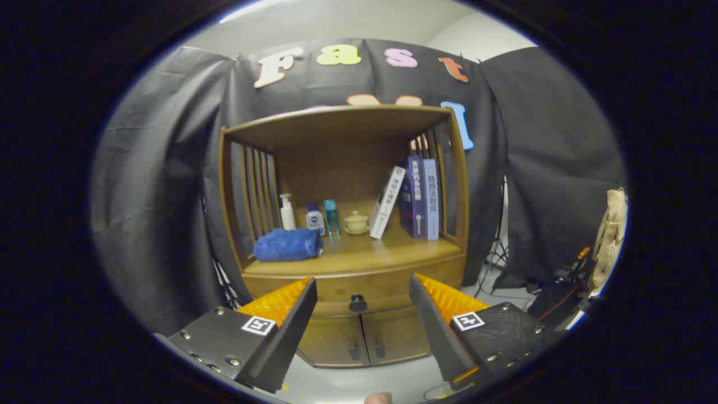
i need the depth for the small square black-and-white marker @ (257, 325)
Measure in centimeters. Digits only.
6
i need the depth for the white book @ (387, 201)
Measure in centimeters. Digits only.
54
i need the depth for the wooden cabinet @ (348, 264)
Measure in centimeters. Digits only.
39
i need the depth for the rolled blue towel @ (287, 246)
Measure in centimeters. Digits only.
41
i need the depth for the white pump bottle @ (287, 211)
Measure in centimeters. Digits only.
59
